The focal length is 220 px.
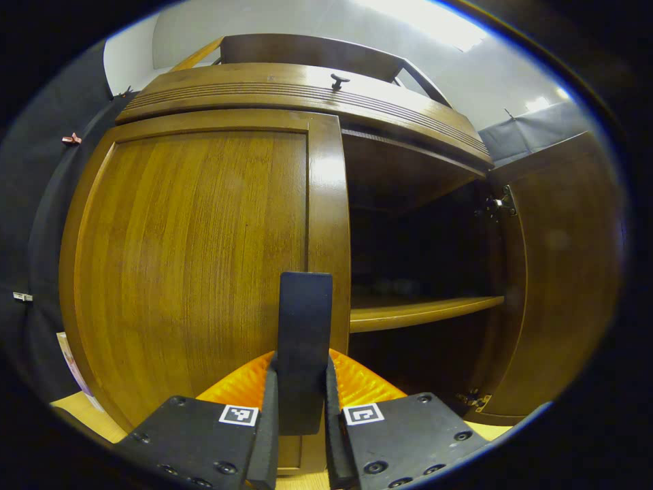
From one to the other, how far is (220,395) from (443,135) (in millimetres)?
384

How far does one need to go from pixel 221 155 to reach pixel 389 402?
219 mm

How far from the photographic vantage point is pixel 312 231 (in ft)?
0.532

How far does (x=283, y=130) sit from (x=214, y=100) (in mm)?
97

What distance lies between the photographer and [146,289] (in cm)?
12.1

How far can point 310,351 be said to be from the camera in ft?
0.362

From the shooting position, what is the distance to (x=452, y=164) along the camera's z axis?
0.263 metres

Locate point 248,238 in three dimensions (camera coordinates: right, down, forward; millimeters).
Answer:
(-56, -5, 151)

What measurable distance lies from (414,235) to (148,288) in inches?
22.03

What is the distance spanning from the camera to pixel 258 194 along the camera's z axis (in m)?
0.159

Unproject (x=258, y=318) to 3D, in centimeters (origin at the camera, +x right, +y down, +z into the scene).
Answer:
(-4.7, 6.0, 14.2)

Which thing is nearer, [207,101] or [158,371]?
[158,371]

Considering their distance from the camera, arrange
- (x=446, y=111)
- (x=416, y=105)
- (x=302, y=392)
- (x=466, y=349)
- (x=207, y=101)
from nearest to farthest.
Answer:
(x=302, y=392) → (x=207, y=101) → (x=416, y=105) → (x=446, y=111) → (x=466, y=349)

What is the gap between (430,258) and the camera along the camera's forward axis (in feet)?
1.549

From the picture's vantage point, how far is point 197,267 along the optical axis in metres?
0.137

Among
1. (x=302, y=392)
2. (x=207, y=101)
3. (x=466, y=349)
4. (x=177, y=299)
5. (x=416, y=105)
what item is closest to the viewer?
(x=302, y=392)

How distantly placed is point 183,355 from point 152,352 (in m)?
0.031

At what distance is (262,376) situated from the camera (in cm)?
9.6

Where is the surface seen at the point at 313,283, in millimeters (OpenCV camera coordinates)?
(-7, 24, 118)

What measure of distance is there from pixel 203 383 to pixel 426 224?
52.9 centimetres

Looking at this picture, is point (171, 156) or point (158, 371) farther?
point (171, 156)

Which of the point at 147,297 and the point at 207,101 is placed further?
the point at 207,101

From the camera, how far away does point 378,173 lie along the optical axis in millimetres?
322
